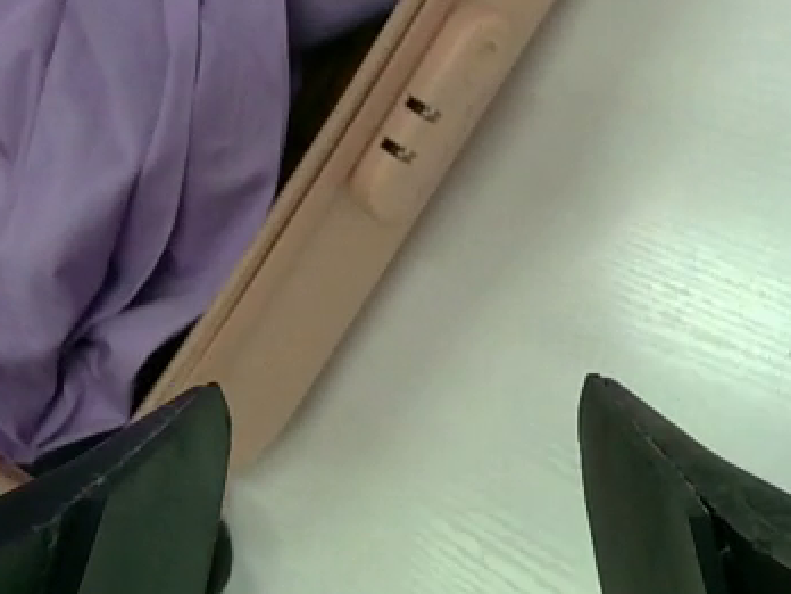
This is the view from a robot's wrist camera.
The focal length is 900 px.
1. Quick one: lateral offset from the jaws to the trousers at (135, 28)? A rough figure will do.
It's 9 centimeters left.
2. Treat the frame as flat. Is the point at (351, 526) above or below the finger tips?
The point at (351, 526) appears below the finger tips in the frame.
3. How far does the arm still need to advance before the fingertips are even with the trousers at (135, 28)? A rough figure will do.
Roughly 17 centimeters ahead of the tips.
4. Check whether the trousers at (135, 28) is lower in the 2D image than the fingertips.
No.
